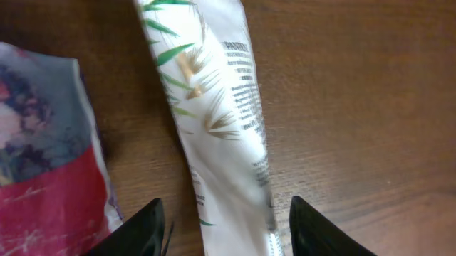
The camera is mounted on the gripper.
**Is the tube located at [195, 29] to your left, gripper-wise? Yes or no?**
Yes

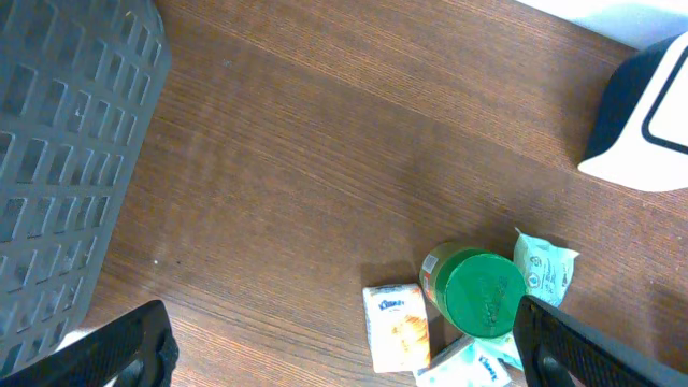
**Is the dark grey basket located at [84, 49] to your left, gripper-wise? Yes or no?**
Yes

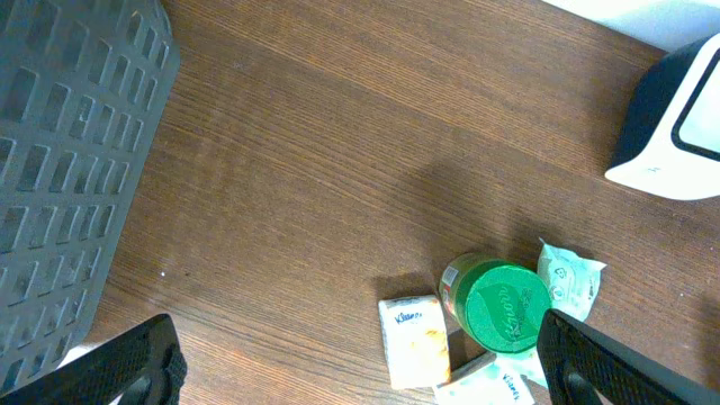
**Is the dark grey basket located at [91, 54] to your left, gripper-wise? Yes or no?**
Yes

